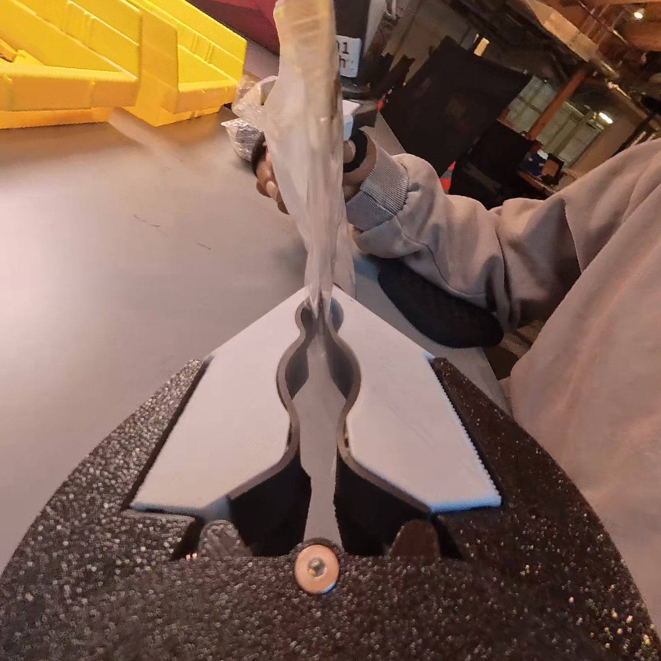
Relative to the camera, is the sleeve seen at [453, 237] nearer than the grey table seen at [21, 267]? Reply YES or NO.
NO

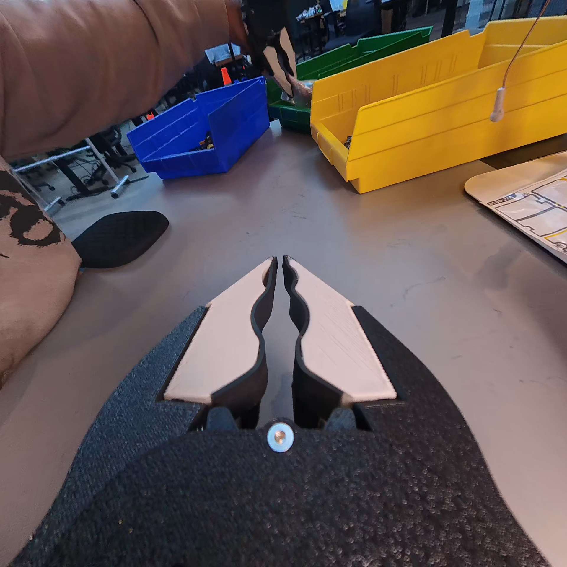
Relative to the camera, is the grey table seen at [306, 214] nearer than the spot at [351, 391]? Reply YES or NO.
NO

